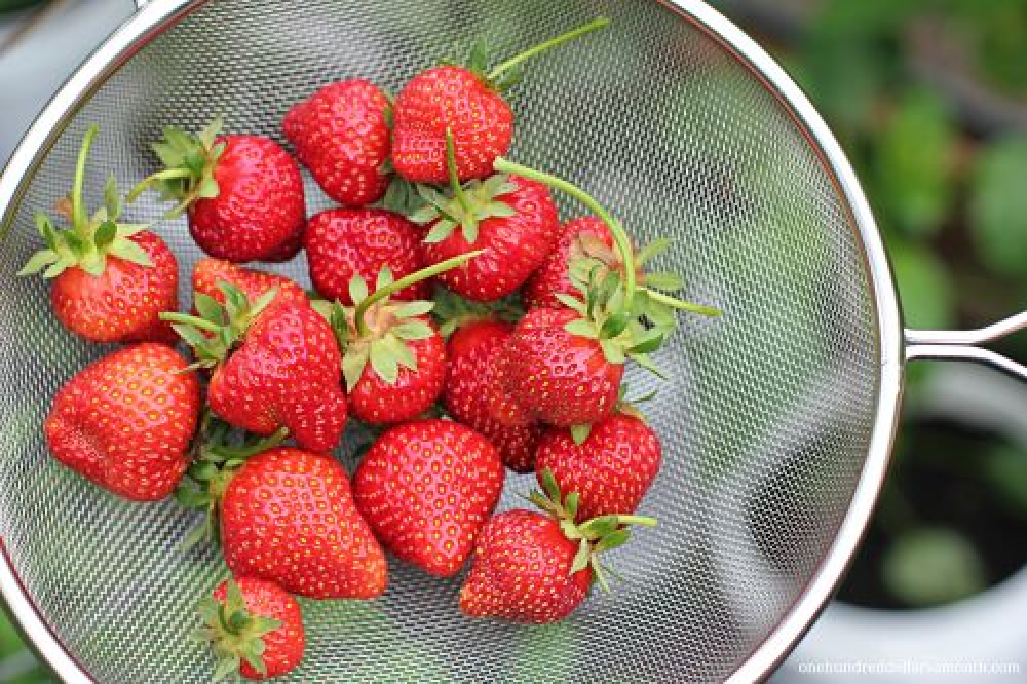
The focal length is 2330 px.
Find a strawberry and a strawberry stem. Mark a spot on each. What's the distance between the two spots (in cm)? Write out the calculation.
Strawberry: at (105, 270), depth ≈ 57.3 cm
Strawberry stem: at (594, 208), depth ≈ 56.3 cm
Difference in the image plane ≈ 12.1 cm
Depth difference = 57.3 − 56.3 = 1.0 cm
Total distance = √(difference in the image plane² + depth difference²) = √(12.1² + 1.0²) = 12.1 cm
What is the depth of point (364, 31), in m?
0.634
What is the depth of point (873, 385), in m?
0.599
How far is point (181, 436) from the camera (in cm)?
57.4
